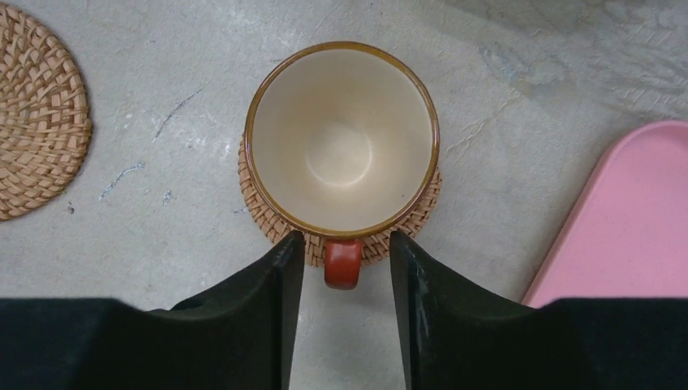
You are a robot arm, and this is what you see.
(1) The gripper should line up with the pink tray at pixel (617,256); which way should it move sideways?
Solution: right
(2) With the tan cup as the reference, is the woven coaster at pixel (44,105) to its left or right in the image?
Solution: left
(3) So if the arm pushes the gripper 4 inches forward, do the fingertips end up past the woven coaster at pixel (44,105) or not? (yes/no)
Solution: yes
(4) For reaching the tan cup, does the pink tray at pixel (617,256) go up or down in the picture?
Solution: up
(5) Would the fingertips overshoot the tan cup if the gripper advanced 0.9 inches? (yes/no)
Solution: no
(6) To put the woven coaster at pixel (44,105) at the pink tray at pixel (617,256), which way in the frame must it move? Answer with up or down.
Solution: down
